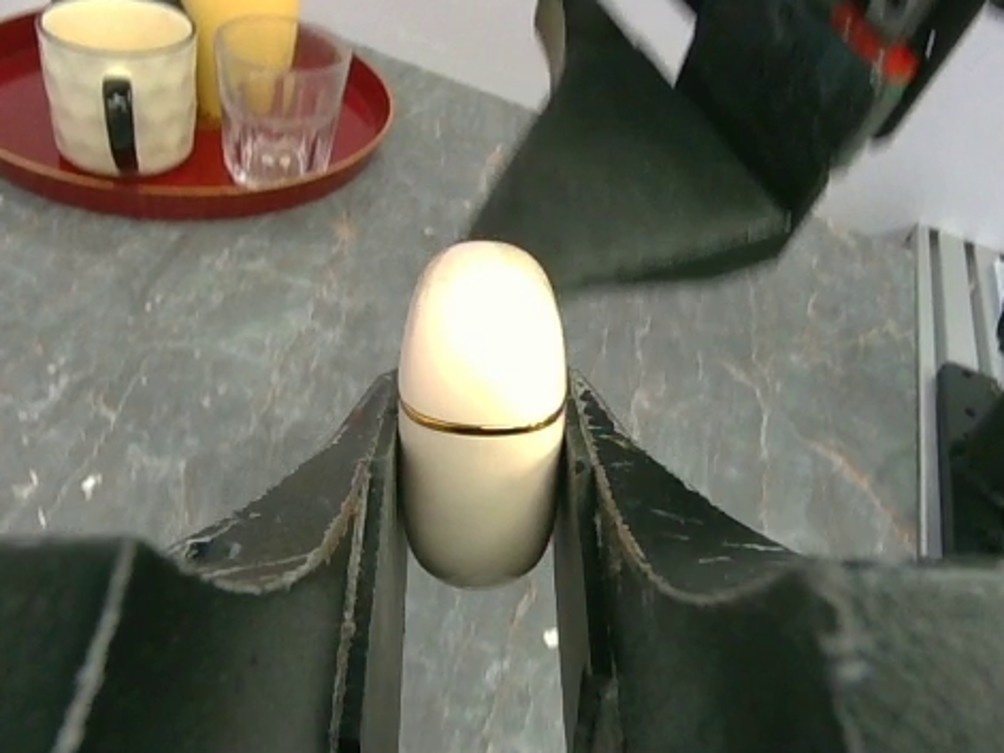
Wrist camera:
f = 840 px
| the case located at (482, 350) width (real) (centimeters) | 2.1 |
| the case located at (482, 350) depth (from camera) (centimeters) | 10.3 |
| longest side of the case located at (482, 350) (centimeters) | 4.7 |
